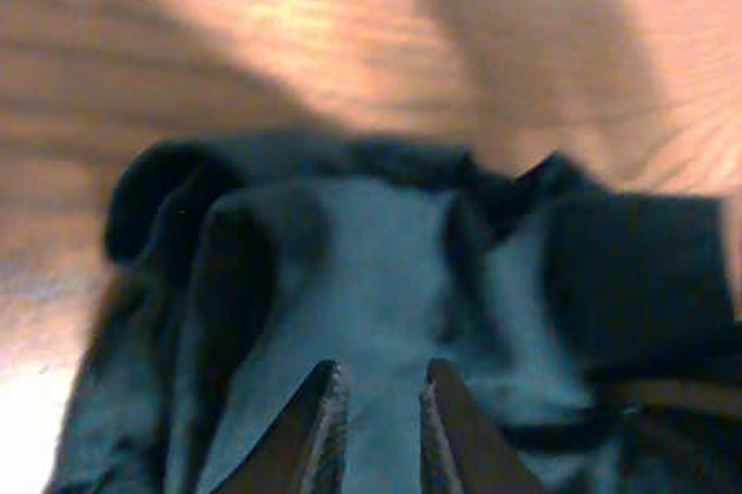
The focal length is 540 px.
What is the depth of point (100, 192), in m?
0.15
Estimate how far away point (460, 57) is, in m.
0.24
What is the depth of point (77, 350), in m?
0.14
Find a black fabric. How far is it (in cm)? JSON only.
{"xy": [313, 247], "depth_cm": 17.4}
